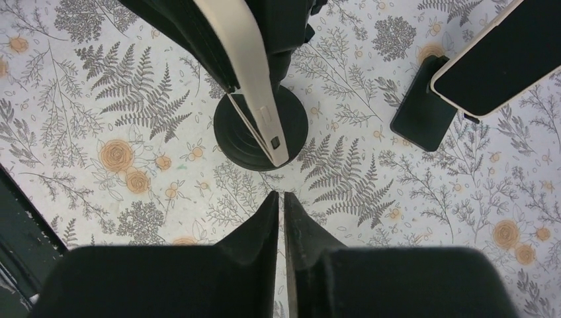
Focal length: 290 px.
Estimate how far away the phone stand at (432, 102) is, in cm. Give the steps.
True size ≈ 7.1 cm
Opposite edges: (408, 89), (455, 114)
Size in the image = sqrt((455 - 408)^2 + (114 - 89)^2) = 53 px
Depth = focal length * true size / size in the image = 290 * 7.1 / 53 = 38.8 cm
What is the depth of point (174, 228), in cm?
35.7
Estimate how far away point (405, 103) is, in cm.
37.5
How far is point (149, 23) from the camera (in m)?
0.144
